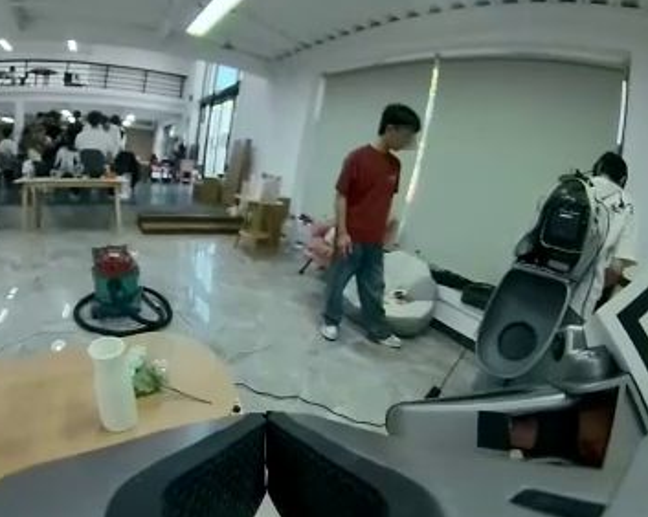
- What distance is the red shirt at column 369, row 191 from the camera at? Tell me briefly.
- 1.76 m or so.
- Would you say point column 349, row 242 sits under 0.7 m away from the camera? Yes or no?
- No
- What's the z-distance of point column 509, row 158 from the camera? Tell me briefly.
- I'd estimate 2.29 m.
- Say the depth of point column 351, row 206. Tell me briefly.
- It's 1.81 m away.
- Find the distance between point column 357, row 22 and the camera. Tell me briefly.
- I'd estimate 2.74 m.
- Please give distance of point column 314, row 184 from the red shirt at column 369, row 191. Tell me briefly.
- Looks like 2.32 m.
